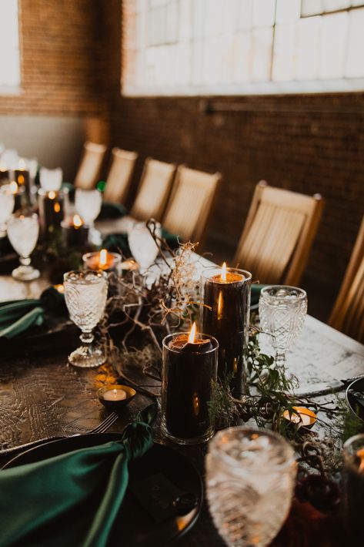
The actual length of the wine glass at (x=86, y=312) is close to 18 cm.
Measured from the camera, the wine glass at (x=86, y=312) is 157 cm away.
